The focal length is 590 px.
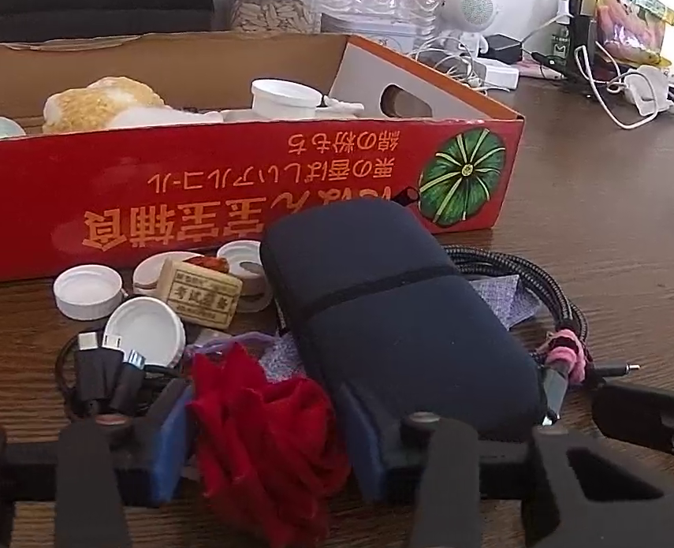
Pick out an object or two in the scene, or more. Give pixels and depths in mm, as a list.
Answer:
- dark blue pouch [392, 307]: 205 mm
- red cardboard box [195, 204]: 258 mm
- red cloth rose [266, 441]: 136 mm
- plush toy [108, 102]: 297 mm
- white cup [285, 98]: 319 mm
- small wooden stamp block [206, 295]: 226 mm

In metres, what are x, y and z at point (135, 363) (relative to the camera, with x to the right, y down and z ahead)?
(-0.069, 0.031, 0.193)

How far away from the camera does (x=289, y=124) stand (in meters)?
0.255

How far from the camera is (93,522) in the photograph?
0.066m

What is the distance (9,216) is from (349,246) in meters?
0.144

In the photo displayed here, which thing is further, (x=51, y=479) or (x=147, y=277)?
(x=147, y=277)

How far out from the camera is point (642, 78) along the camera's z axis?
2.407ft

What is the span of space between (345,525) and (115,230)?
0.161m

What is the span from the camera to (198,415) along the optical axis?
0.442 ft

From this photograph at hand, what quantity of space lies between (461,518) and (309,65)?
1.509ft

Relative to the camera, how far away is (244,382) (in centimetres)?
15.3

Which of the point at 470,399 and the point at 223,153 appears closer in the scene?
the point at 470,399

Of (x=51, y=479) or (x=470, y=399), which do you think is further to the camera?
(x=470, y=399)

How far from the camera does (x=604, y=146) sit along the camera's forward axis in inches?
22.28

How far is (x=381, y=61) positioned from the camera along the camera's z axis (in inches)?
17.41

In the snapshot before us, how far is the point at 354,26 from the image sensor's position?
0.639m

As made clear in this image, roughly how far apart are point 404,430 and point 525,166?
0.402m

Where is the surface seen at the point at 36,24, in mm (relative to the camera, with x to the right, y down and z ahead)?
(-324, -275, 543)
